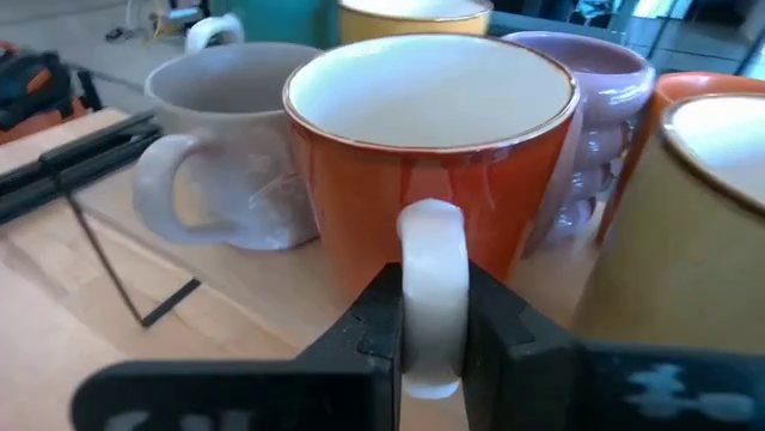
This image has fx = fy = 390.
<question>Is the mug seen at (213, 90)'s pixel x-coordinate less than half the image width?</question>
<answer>yes</answer>
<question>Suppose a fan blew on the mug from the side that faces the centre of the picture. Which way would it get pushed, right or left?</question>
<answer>left</answer>
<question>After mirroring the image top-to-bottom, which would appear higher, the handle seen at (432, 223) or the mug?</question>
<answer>the handle</answer>
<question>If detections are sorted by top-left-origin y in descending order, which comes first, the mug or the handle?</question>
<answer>the handle</answer>
